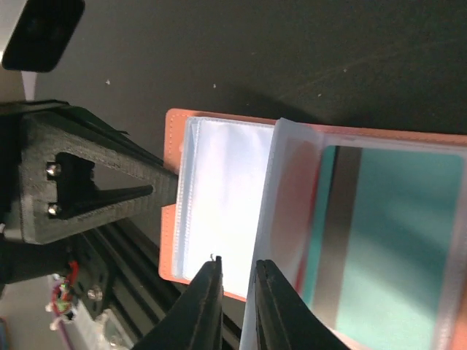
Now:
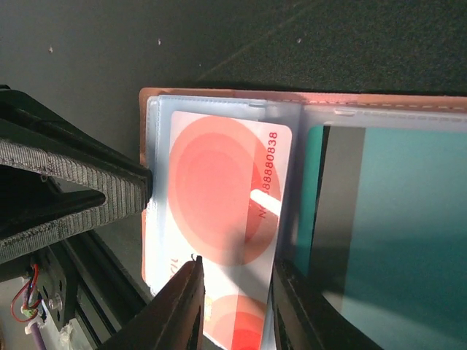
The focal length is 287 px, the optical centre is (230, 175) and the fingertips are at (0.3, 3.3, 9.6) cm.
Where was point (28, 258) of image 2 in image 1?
[67, 255]
